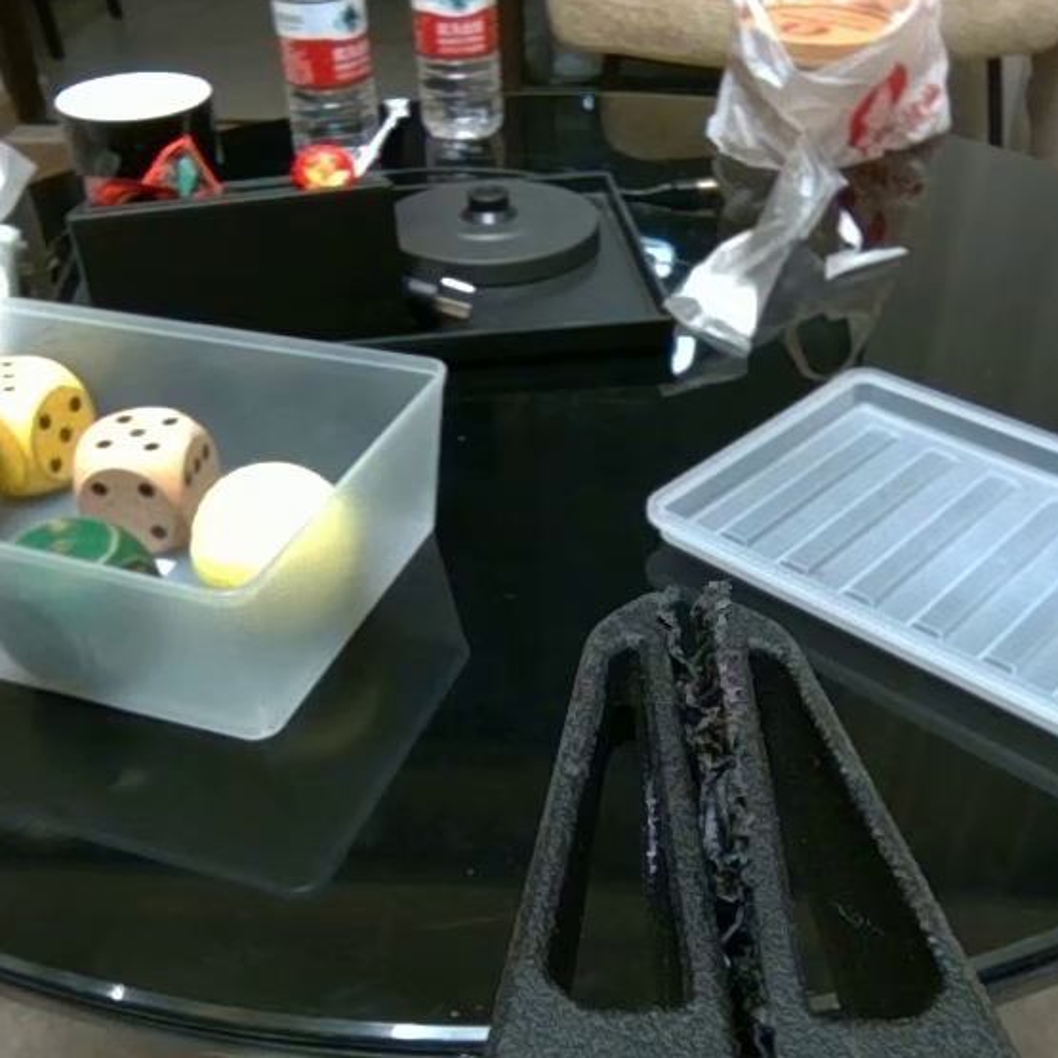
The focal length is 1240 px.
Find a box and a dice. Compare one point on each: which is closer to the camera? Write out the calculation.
Box: at (187, 652), depth: about 43.9 cm
Dice: at (42, 414), depth: about 55.9 cm
Compare the depths: 43.9 < 55.9
Answer: box
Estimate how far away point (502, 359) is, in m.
0.68
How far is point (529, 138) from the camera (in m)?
0.96
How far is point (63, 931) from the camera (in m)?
0.40
